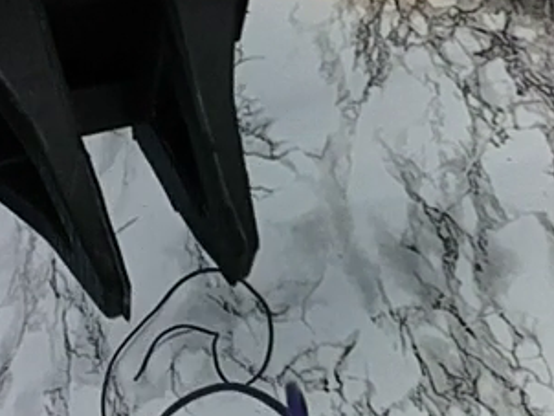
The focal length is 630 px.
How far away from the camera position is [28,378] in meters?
0.355

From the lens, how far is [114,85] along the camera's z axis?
0.172m

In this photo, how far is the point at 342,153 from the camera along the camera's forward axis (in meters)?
0.372

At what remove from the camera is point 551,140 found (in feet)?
1.099

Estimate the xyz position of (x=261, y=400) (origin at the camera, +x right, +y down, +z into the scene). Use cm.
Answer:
(-0.9, 9.6, 30.8)

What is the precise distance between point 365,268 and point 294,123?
0.370 feet

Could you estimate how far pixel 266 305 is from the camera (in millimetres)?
334

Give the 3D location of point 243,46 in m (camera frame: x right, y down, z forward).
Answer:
(-0.025, -0.116, 0.447)

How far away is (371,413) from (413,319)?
5.1 cm

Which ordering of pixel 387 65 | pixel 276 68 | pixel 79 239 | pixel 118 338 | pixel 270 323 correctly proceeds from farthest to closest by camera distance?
1. pixel 276 68
2. pixel 387 65
3. pixel 118 338
4. pixel 270 323
5. pixel 79 239

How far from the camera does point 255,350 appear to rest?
323 mm

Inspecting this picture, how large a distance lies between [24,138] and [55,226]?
0.072ft

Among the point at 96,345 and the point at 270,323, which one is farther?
the point at 96,345

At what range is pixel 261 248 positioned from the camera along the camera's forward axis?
0.354 metres

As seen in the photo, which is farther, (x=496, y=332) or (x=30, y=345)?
(x=30, y=345)

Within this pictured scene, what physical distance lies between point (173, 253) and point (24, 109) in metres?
0.258

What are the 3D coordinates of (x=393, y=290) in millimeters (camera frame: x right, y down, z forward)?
(59, 42, 318)

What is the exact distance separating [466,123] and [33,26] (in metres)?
0.287

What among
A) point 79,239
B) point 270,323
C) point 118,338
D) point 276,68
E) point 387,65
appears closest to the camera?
point 79,239

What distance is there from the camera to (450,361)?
0.290 meters

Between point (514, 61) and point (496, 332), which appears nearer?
point (496, 332)

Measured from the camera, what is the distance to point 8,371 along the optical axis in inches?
14.29

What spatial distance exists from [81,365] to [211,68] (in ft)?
0.873
